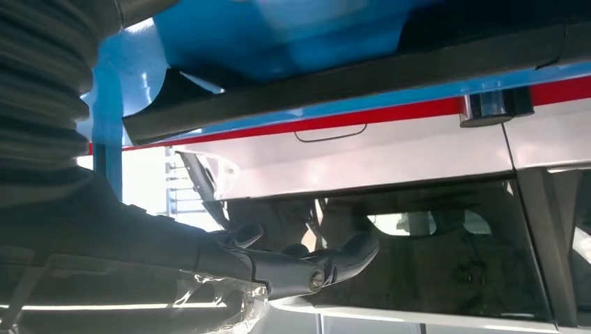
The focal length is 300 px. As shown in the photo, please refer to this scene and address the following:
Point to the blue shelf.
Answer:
(279, 28)

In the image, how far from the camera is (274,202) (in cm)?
96.2

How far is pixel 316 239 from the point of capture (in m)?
0.948
